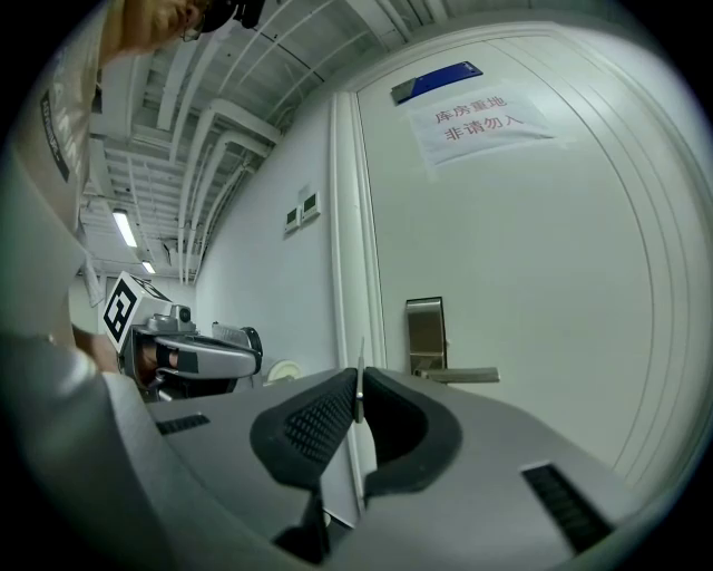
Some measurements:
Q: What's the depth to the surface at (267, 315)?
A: 673 mm
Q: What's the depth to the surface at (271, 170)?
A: 838 mm
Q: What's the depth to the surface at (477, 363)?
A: 245 mm
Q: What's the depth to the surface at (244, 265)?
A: 908 mm
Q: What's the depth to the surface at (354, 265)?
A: 397 mm
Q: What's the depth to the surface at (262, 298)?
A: 716 mm
